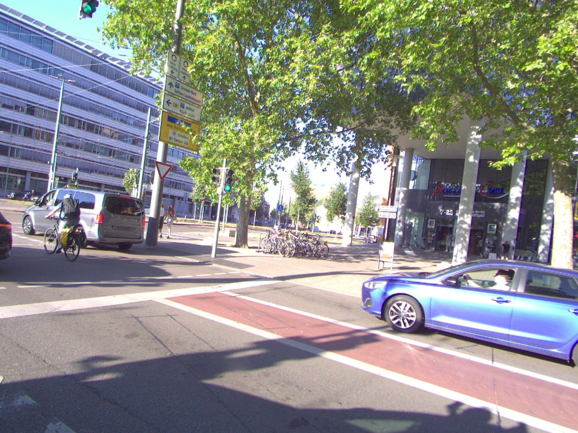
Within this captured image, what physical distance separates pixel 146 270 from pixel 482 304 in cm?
756

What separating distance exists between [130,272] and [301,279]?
4876mm

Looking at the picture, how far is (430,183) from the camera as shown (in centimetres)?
3925

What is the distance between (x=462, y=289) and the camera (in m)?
5.91

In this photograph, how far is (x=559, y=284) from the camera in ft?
18.4

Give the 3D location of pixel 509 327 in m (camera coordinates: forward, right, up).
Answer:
(5.59, 3.34, -1.63)

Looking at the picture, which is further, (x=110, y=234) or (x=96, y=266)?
(x=110, y=234)

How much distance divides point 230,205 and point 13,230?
9.68 meters

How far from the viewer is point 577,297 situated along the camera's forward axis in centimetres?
541

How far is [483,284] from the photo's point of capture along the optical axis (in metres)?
7.18

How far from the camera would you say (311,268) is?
42.5 ft

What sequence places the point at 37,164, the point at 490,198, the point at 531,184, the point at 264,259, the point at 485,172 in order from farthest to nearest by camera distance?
1. the point at 37,164
2. the point at 485,172
3. the point at 531,184
4. the point at 490,198
5. the point at 264,259

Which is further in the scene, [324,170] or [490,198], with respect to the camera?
[490,198]

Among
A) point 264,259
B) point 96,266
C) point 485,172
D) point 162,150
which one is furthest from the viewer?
point 162,150

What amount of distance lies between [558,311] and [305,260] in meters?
10.9

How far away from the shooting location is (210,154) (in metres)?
17.2

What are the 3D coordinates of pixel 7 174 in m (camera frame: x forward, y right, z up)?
(50.72, -41.91, 5.99)

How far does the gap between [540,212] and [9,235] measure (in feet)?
131

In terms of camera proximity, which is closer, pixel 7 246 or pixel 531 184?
pixel 7 246

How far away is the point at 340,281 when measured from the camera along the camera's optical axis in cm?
1086

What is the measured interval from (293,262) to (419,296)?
8.17m

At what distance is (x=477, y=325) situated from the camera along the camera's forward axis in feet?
19.1

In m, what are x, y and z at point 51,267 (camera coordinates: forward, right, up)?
(7.56, -5.27, -1.08)
